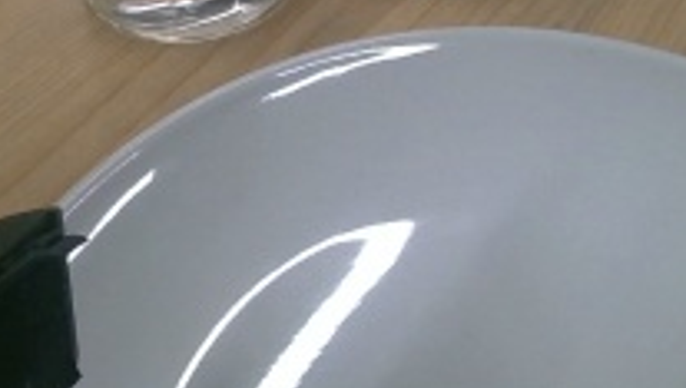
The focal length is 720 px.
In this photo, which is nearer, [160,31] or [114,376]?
[114,376]

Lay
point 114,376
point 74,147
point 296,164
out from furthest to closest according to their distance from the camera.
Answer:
point 74,147 → point 296,164 → point 114,376

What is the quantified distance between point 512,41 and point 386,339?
2.73 inches

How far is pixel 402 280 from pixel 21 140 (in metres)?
0.098

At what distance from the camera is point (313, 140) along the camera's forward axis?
0.151m

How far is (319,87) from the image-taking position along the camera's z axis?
6.00 inches

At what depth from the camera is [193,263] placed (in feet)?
0.457

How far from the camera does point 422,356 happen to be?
0.136 m

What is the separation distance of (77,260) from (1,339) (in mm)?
60

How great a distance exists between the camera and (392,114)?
0.506 feet

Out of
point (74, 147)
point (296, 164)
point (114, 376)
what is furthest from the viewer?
point (74, 147)

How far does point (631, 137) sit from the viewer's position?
0.501 feet

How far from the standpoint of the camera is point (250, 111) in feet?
0.487

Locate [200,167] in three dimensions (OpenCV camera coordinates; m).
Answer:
(-0.029, -0.005, 0.144)

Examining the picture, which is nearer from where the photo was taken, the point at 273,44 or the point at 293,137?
the point at 293,137

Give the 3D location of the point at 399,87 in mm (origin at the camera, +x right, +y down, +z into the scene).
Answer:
(12, -23, 155)

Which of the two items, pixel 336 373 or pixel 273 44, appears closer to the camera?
pixel 336 373

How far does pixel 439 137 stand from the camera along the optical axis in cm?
15.4

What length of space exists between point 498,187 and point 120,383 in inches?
3.32

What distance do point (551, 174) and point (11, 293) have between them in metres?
0.112

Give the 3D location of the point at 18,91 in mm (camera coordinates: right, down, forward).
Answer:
(-83, -26, 179)

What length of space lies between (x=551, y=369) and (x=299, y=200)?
5.9cm

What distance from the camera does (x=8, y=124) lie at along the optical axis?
174mm
